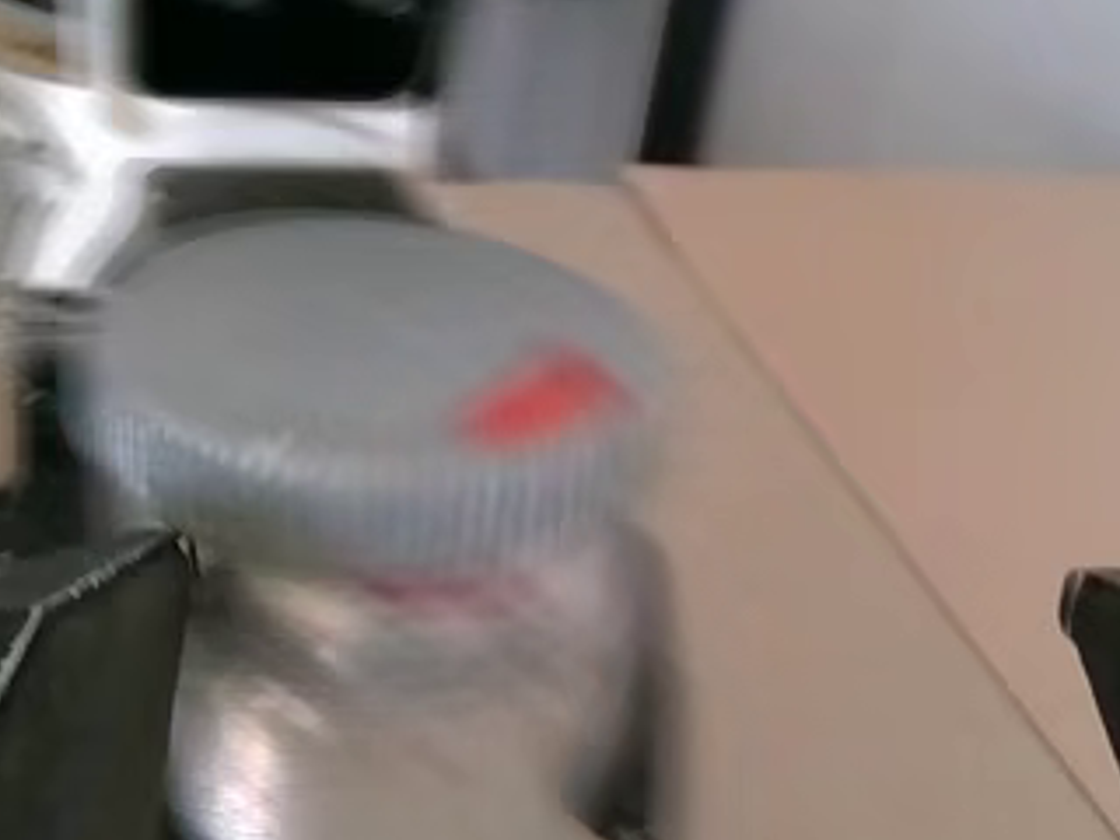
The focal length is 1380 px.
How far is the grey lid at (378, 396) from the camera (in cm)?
11.4
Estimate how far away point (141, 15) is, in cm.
16.3
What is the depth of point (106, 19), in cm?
16.3
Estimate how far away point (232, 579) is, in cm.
10.8
